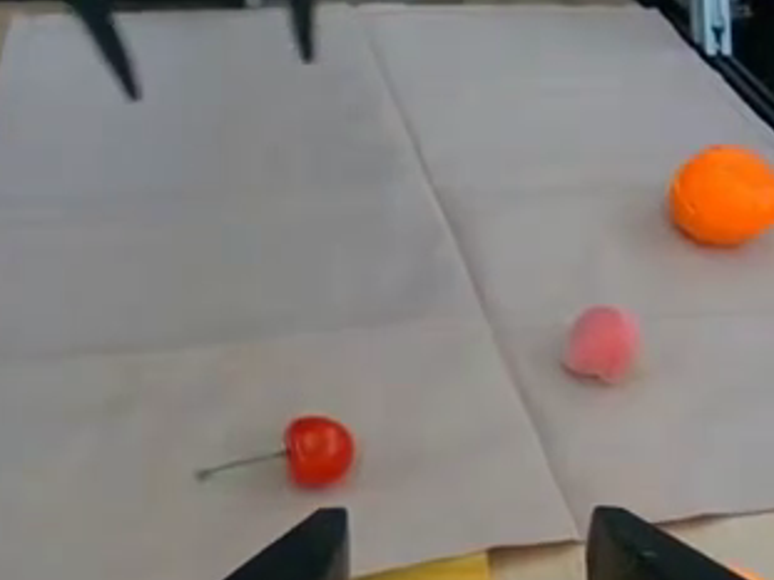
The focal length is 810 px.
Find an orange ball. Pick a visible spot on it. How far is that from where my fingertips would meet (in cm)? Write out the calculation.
Where the fingertips would meet: at (462, 542), depth ≈ 11.0 cm
Orange ball: at (725, 192), depth ≈ 38.9 cm
Ahead = object depth - fingertip depth = 38.9 - 11.0 = 27.9 cm
Right of the fingertips ≈ 15.3 cm
Down from the fingertips ≈ -12.0 cm
Total distance = sqrt(ahead^2 + right^2 + down^2) = sqrt(27.9^2 + 15.3^2 + (-12.0)^2) = 34.0 cm
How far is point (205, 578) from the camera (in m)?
0.262
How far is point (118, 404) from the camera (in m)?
0.310
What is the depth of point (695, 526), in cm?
29.4
